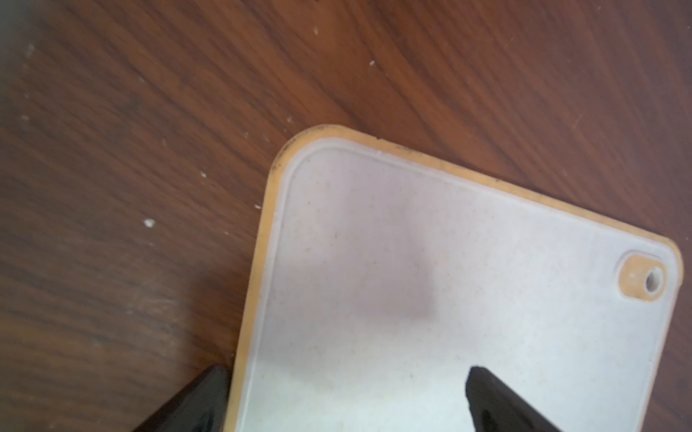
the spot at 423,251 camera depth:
11cm
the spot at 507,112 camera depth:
12cm
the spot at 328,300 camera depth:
10cm
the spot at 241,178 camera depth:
9cm
